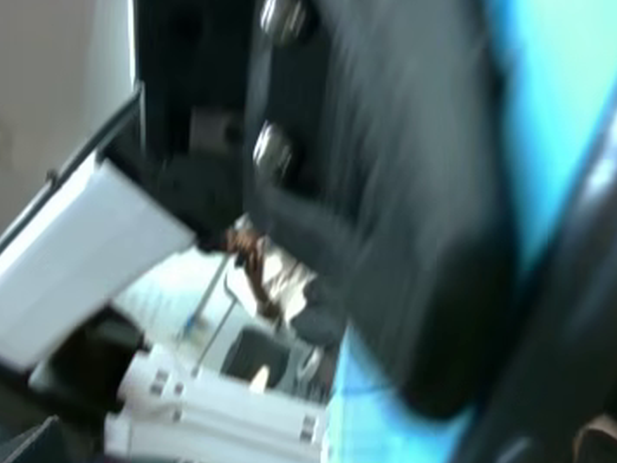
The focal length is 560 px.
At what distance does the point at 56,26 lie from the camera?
10.194 ft

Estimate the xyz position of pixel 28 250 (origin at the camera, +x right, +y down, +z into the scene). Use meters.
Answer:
(-0.133, 0.009, 0.269)

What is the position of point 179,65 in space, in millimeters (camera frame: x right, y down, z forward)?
(-26, -33, 115)

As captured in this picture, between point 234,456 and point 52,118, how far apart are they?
3.520 metres

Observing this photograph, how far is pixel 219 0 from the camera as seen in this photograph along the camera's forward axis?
107 mm

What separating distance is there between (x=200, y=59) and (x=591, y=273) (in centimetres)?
9.8

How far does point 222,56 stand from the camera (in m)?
0.113

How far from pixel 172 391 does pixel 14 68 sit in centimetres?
342.9

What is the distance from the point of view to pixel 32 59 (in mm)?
3196

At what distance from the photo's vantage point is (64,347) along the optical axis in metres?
0.345

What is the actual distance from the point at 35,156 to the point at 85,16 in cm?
98.7

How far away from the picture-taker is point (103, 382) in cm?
34.7

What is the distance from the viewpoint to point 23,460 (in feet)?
0.263

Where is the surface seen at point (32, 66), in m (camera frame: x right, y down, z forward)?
(-1.559, -0.929, 3.222)

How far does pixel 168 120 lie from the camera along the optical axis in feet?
0.402

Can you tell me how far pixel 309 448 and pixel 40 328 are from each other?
0.593 ft

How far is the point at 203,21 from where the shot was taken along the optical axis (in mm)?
109

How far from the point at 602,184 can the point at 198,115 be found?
4.00 inches
